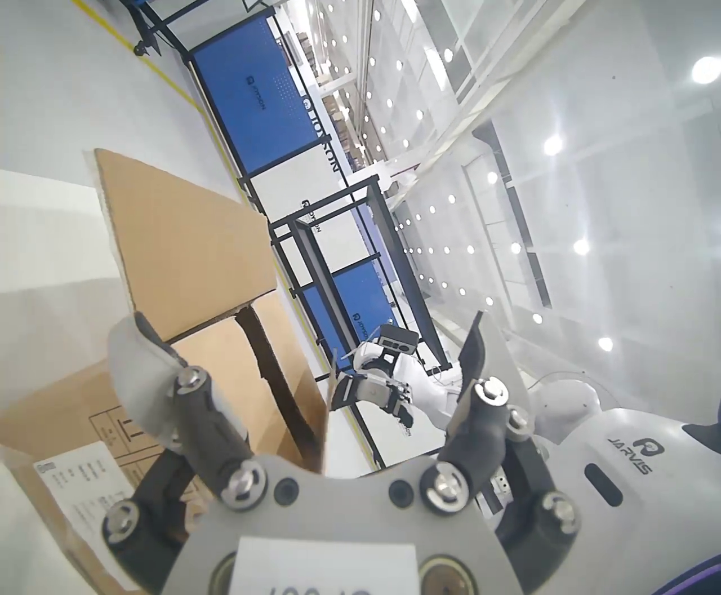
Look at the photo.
farther one between the spot at pixel (326, 163) and the spot at pixel (66, 503) = the spot at pixel (326, 163)
less depth (the spot at pixel (217, 82) vs the spot at pixel (61, 194)) = the spot at pixel (61, 194)
the spot at pixel (559, 54)–the spot at pixel (61, 194) distance = 533 centimeters
the spot at pixel (559, 54) vs the spot at pixel (505, 287) closest = the spot at pixel (559, 54)
distance camera to the spot at pixel (475, 301) = 635 centimeters
the spot at pixel (505, 287)–the spot at pixel (475, 301) distance = 88 centimeters
